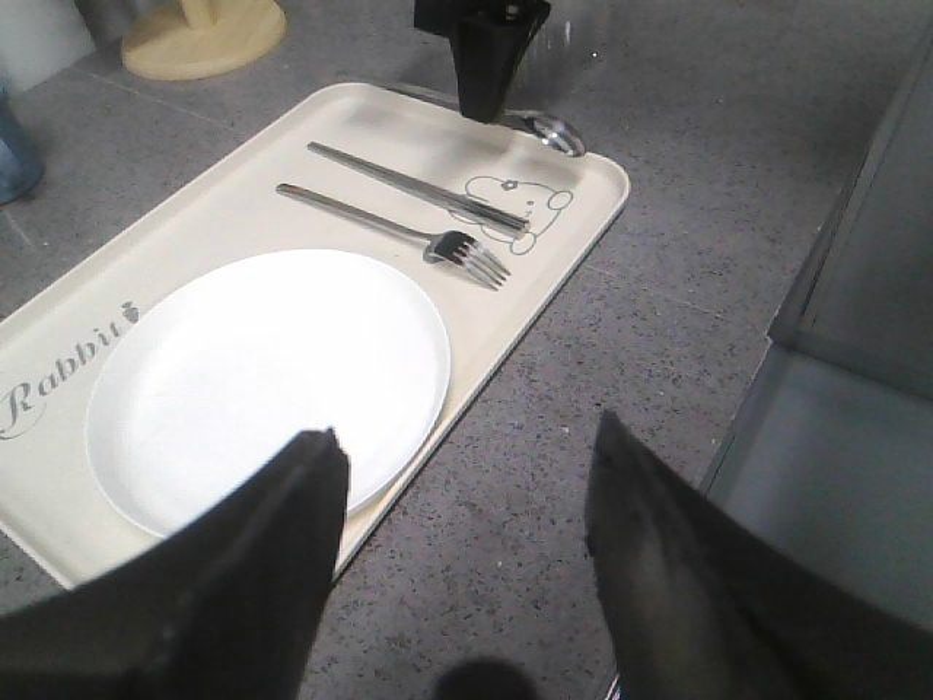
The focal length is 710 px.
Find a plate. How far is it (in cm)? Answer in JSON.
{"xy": [283, 343], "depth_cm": 40.0}
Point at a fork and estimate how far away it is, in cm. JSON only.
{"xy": [455, 247], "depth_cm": 43.4}
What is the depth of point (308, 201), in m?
0.49
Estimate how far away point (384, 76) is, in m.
0.59
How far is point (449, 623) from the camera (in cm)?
29.8
